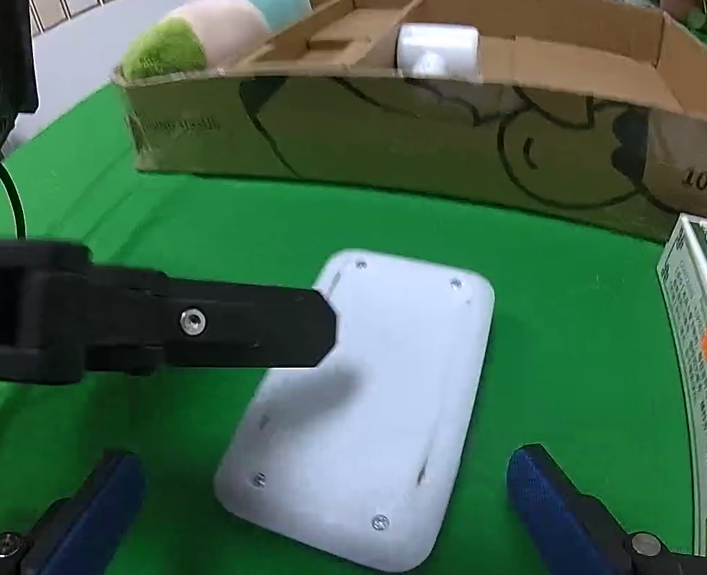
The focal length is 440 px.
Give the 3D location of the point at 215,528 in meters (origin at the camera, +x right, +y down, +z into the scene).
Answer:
(-0.047, 0.082, 0.128)

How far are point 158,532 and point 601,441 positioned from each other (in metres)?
0.165

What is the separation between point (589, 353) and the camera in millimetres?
160

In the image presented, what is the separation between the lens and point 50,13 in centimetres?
146.8

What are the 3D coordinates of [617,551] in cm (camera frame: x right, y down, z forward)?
(5.2, 4.9, 6.1)

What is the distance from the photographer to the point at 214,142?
0.841ft

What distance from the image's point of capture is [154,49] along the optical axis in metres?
0.225

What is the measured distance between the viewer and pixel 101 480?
81mm

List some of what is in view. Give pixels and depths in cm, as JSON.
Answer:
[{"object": "long open cardboard box", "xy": [466, 139], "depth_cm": 20.3}, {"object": "cardboard insert", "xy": [344, 32], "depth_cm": 32.6}, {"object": "white roll", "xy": [437, 49], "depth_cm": 27.6}, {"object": "plush pillow", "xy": [208, 24], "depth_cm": 24.5}]

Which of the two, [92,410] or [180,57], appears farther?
[180,57]

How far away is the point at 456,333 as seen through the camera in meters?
0.149

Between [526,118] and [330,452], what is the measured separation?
6.55 inches

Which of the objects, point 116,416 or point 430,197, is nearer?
point 116,416

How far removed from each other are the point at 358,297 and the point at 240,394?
0.198ft

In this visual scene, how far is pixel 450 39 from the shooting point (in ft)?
0.900

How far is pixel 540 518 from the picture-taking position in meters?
0.092

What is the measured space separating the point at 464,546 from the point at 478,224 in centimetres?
15.5

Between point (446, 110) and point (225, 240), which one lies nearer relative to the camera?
point (446, 110)
